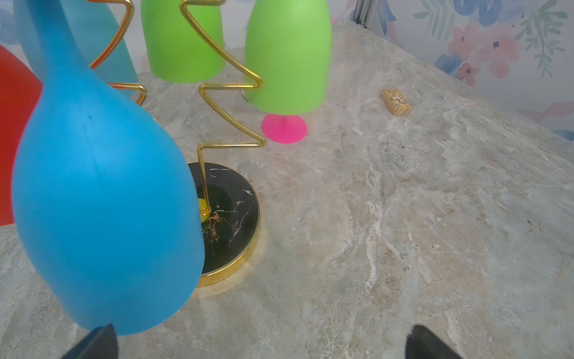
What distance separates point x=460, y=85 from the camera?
It's about 25.3 inches away.
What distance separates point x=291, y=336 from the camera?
It's about 11.7 inches away.
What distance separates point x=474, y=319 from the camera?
It's about 13.3 inches away.
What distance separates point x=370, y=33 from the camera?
It's about 29.8 inches away.
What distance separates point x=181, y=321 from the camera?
It's about 11.5 inches away.
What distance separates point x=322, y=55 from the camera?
It's about 10.3 inches away.
